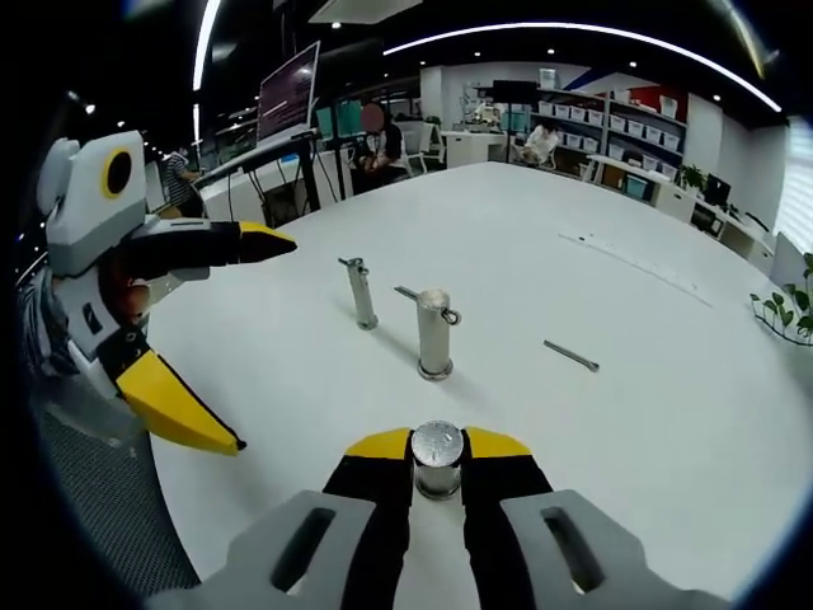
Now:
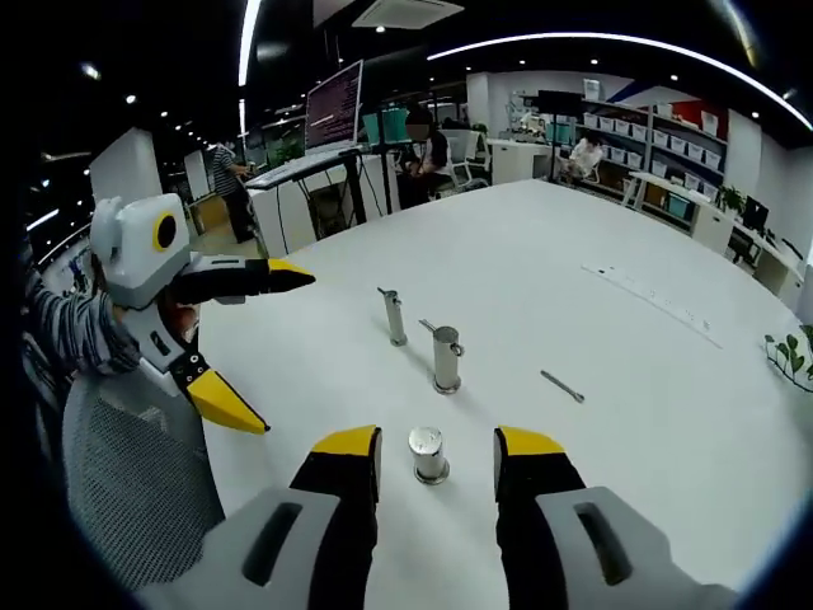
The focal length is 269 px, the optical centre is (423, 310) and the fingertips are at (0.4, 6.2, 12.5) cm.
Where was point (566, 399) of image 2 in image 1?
[578, 370]
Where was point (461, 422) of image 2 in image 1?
[459, 413]
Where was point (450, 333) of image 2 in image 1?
[438, 297]
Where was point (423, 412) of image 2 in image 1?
[410, 405]
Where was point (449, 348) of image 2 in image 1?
[439, 317]
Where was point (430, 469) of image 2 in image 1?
[439, 481]
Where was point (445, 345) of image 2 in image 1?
[434, 312]
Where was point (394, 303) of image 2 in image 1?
[360, 272]
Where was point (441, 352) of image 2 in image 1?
[428, 327]
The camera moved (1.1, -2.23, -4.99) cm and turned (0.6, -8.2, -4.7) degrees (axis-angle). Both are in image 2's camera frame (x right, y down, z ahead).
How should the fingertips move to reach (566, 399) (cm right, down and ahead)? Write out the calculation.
Match in image 1: (578, 370)
Lens distortion: noticeable, but triangulation still works here
With the camera's turn undone = (578, 370) rotated by (-0.6, 8.2, 4.7) degrees = (628, 395)
Parallax in x = 628 - 566 = 62 px
Pixels from centre = 628 - 423 = 205 px
Depth = (focal length * move right - pixels from centre * move ahead) / parallax = (269 * 1.1 - 205 * (-4.99)) / 62 = (295.9 - (-1022.95)) / 62 = 1318.85 / 62 = 21.3 cm
Right of the camera: about 13.2 cm
Down from the camera: about 8.3 cm
Offset = (right, down, depth) - fingertips = (13.2, 8.3, 21.3) - (0.4, 6.2, 12.5) = (12.8, 2.1, 8.8) cm
Is that point where the fingertips would close? no
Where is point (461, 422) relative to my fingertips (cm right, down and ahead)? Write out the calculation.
Match in image 1: (459, 413)
Lens distortion: small
With the camera's turn undone = (459, 413) rotated by (-0.6, 8.2, 4.7) degrees = (490, 423)
Parallax in x = 490 - 461 = 29 px
Pixels from centre = 490 - 423 = 67 px
Depth = (focal length * move right - pixels from centre * move ahead) / parallax = (269 * 1.1 - 67 * (-4.99)) / 29 = (295.9 - (-334.33)) / 29 = 630.23 / 29 = 21.7 cm
Right of the camera: about 3.3 cm
Down from the camera: about 9.7 cm
Offset = (right, down, depth) - fingertips = (3.3, 9.7, 21.7) - (0.4, 6.2, 12.5) = (2.9, 3.5, 9.2) cm
Is that point where the fingertips would close? no
